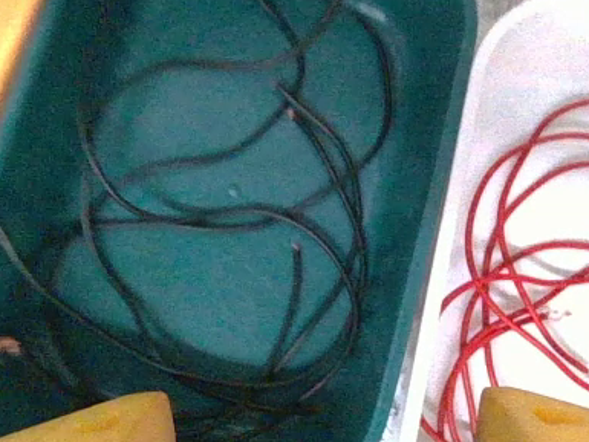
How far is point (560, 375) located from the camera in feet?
0.91

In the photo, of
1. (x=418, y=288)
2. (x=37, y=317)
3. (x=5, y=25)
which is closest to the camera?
(x=418, y=288)

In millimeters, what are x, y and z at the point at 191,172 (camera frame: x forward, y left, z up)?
(284, 48, 23)

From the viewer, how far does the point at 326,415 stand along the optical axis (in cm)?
26.2

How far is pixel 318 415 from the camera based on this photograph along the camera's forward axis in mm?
265

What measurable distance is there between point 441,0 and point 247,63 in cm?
9.6

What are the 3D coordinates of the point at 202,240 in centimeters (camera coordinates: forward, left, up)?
(28.0, 4.2, -0.9)

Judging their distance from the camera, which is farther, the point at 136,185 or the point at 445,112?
the point at 136,185

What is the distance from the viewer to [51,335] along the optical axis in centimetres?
26.9

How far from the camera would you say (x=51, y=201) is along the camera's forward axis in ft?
0.86

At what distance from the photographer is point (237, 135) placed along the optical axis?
0.939 ft

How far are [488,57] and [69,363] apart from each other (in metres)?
0.22

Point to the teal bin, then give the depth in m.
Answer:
[444,26], 0.250 m

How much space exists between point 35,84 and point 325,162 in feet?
0.42

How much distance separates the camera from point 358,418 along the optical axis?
0.22m

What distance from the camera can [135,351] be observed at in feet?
0.86

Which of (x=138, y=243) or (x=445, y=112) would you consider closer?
(x=445, y=112)

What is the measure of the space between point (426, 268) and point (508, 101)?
119 mm
